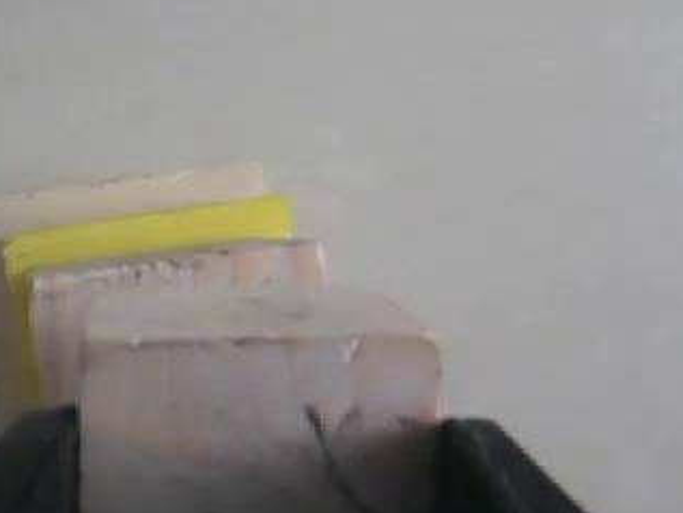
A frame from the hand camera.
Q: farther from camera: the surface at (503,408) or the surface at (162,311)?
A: the surface at (503,408)
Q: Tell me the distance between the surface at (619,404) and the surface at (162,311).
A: 304 millimetres
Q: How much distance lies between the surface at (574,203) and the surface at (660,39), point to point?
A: 70 millimetres
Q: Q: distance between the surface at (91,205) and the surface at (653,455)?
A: 238 millimetres
